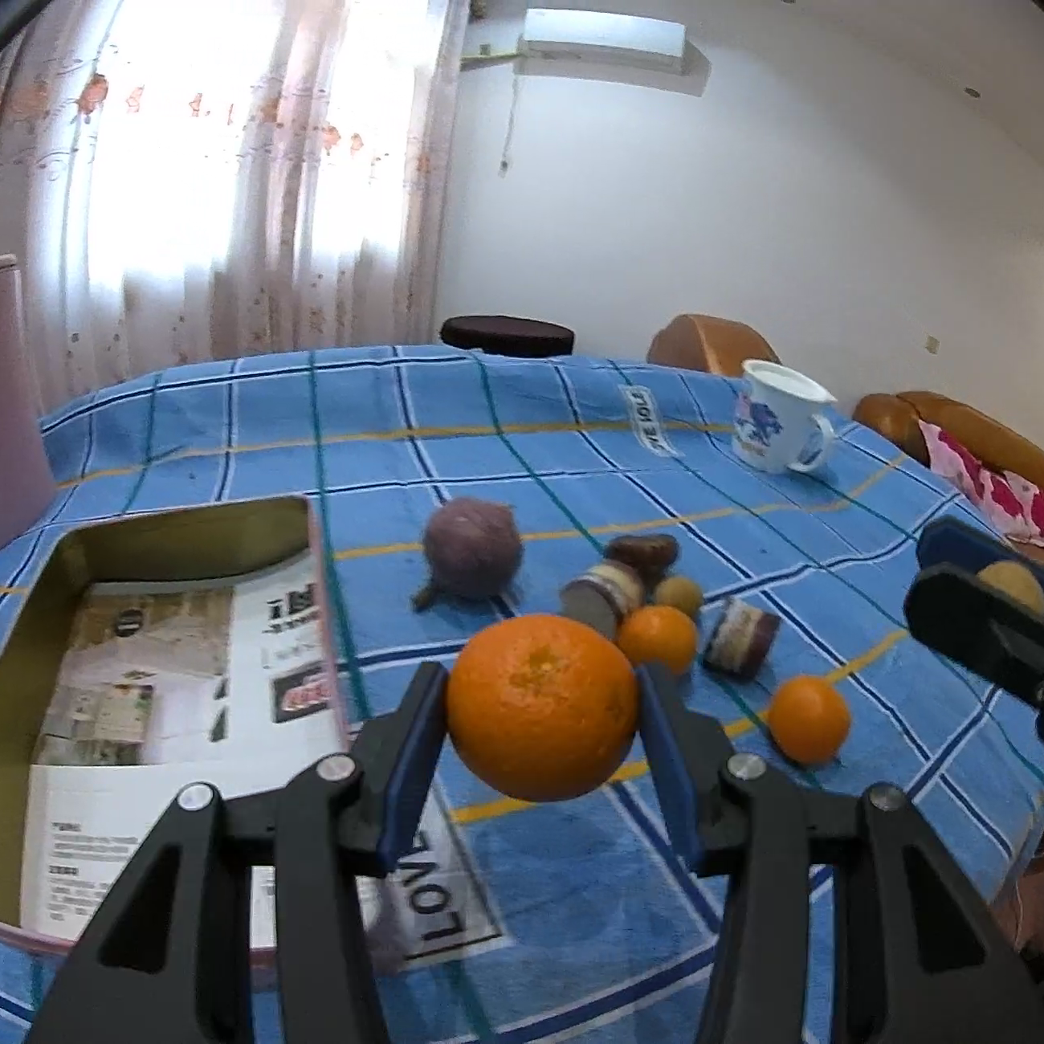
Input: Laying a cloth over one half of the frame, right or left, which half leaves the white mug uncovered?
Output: Left.
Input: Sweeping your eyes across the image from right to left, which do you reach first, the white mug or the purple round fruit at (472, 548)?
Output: The white mug.
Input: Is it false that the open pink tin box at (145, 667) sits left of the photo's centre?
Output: No.
